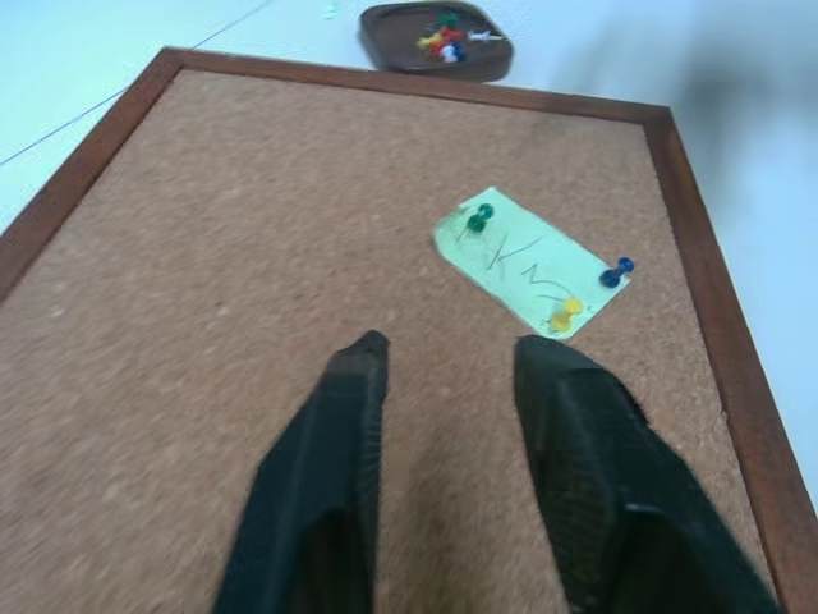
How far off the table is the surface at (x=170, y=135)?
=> 1.8 cm.
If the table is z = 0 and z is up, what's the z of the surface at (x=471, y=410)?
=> 1.6 cm.
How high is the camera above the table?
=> 16.7 cm.
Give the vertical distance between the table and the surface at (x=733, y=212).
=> 0.0 cm.
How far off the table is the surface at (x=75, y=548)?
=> 1.8 cm.
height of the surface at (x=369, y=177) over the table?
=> 1.6 cm.
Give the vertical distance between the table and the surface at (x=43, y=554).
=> 1.8 cm.
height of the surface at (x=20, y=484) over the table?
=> 1.8 cm.
